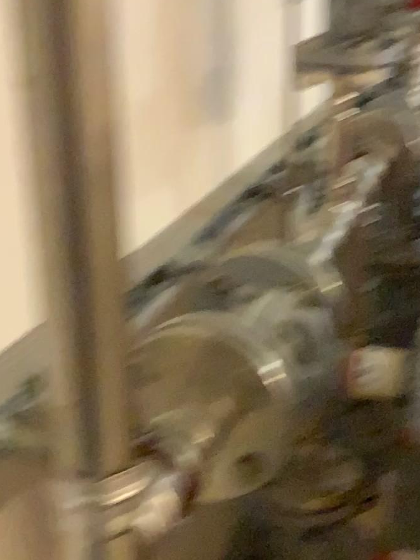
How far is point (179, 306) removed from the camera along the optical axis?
1027 mm

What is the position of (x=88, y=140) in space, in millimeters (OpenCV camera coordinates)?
(-82, -95, 718)

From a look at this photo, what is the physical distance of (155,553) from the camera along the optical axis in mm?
1407

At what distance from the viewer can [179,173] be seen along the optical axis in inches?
56.9

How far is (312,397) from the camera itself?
0.97 metres

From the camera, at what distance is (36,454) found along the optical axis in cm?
87

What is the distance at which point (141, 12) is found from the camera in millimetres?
1262

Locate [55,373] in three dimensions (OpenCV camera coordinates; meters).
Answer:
(-0.11, 0.07, 0.73)

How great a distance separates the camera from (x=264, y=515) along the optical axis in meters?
1.41

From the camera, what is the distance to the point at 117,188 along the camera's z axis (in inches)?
39.3

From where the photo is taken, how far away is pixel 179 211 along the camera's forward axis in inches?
57.3
